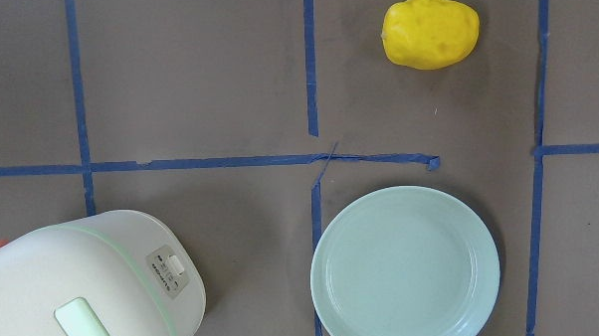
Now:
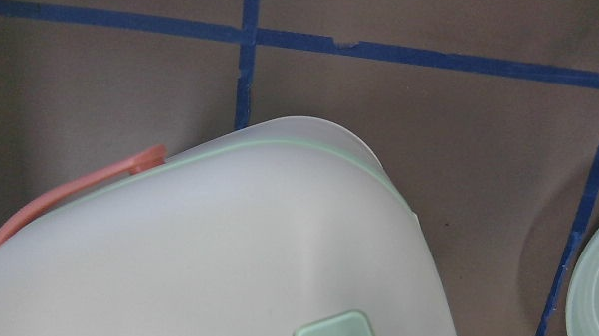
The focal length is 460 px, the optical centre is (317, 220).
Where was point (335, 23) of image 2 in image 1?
[135, 152]
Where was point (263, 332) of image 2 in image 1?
[40, 315]
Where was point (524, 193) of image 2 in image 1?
[276, 233]
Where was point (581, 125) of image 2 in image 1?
[296, 186]
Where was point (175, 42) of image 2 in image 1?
[43, 178]
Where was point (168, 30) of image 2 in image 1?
[38, 172]
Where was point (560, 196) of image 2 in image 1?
[298, 231]
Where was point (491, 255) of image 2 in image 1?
[268, 277]
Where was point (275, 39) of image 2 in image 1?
[102, 167]
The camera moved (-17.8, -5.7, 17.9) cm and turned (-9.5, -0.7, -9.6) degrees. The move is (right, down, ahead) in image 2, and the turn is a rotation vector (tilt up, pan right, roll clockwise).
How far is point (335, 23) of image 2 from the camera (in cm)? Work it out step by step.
Same point in image 1: (135, 152)
Lens distortion: small
Without the rotation = (135, 152) rotated by (9.5, 0.7, 9.6) degrees = (154, 41)
Disparity in x = 154 - 335 = -181 px
Pixels from centre = 154 - 317 = -163 px
Depth = (focal length · move right - pixels from centre · move ahead) / disparity = (460 · (-17.8) - (-163) · 17.9) / (-181) = (-8188 - (-2917.7)) / (-181) = -5270.3 / (-181) = 29.1 cm
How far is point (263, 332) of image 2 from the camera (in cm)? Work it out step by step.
Same point in image 1: (40, 315)
Lens distortion: small
Without the rotation = (40, 315) rotated by (9.5, 0.7, 9.6) degrees = (45, 192)
Disparity in x = 45 - 263 = -218 px
Pixels from centre = 45 - 317 = -272 px
Depth = (focal length · move right - pixels from centre · move ahead) / disparity = (460 · (-17.8) - (-272) · 17.9) / (-218) = (-8188 - (-4868.8)) / (-218) = -3319.2 / (-218) = 15.2 cm
